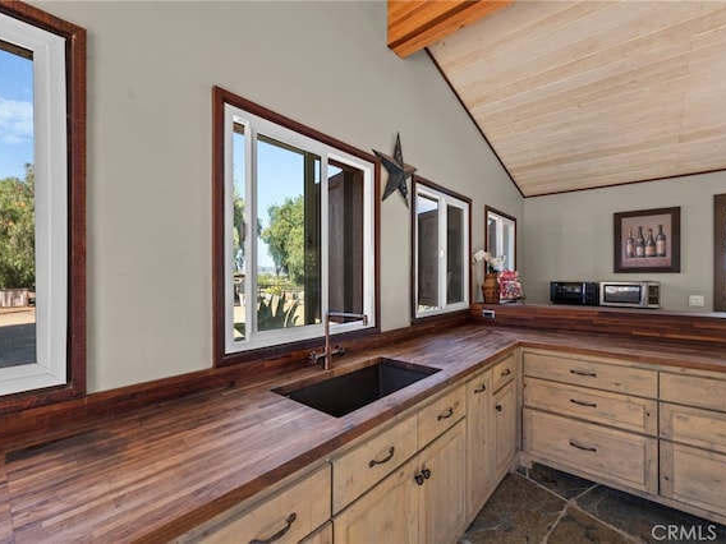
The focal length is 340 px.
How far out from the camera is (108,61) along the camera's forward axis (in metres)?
1.04

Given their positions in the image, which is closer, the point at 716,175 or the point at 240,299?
the point at 240,299

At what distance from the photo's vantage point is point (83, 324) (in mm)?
989

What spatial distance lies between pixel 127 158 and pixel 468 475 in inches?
75.6

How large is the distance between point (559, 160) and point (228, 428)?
12.4ft

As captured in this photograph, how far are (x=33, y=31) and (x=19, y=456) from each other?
1116 millimetres

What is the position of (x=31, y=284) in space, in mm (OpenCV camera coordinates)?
(-943, 34, 966)

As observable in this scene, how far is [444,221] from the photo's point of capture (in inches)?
112

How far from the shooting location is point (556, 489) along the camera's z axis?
2.04m

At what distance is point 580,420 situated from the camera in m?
2.03

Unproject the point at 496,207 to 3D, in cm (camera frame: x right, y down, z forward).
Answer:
(143, -69, 363)

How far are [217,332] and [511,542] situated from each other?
170 centimetres

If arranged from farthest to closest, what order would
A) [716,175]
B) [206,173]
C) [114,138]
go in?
[716,175]
[206,173]
[114,138]

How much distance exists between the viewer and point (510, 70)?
2.60m

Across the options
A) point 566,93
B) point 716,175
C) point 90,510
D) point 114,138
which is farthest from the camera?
point 716,175

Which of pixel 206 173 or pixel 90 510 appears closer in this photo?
pixel 90 510

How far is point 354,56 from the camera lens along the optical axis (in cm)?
194

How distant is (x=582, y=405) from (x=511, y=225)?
2463 millimetres

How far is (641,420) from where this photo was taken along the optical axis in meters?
1.84

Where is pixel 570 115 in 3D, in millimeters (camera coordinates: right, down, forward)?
(1745, -1315, 2851)

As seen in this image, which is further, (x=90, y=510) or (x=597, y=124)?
(x=597, y=124)

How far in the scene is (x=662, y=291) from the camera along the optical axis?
3464mm

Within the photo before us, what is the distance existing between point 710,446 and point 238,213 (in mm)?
2508
